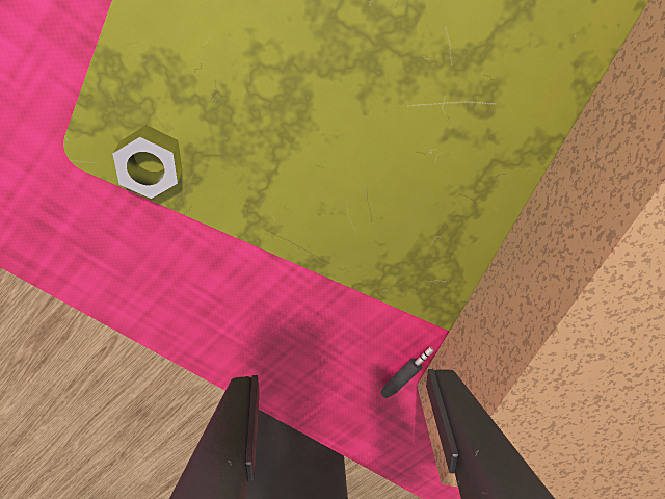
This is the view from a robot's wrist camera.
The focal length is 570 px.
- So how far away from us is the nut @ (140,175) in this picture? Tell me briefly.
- The distance between the lens and the nut @ (140,175) is 10.1 in.
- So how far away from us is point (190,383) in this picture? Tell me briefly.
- The distance between the lens and point (190,383) is 60.6 in.
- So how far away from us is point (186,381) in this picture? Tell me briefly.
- The distance between the lens and point (186,381) is 60.4 in.
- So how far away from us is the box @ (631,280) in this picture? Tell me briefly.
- The distance between the lens and the box @ (631,280) is 8.9 in.
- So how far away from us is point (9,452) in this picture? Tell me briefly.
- The distance between the lens and point (9,452) is 65.3 in.
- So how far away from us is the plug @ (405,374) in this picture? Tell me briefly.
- The distance between the lens and the plug @ (405,374) is 13.3 in.
